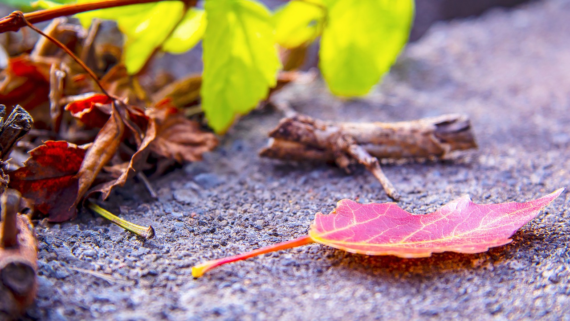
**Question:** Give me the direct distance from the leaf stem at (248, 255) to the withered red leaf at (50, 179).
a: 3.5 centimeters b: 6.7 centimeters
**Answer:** b

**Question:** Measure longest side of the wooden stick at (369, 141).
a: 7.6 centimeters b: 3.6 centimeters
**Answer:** a

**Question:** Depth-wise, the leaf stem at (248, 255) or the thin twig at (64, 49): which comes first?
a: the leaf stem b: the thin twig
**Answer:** a

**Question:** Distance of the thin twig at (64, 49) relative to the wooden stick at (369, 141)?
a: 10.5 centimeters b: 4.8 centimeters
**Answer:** a

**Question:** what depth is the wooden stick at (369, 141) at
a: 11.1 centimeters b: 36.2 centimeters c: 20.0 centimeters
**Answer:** c

